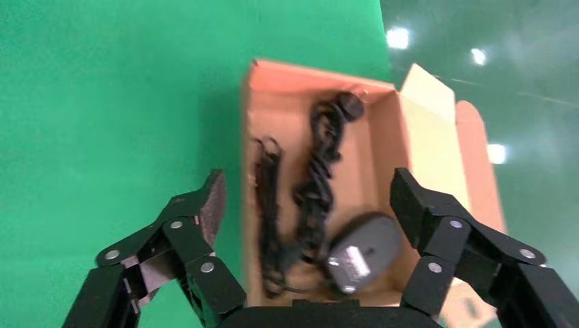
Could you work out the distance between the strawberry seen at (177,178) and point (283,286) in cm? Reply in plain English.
The camera can't see the strawberry from here.
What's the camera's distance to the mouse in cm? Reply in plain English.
About 28.5 centimetres.
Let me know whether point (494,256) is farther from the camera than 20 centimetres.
Nope
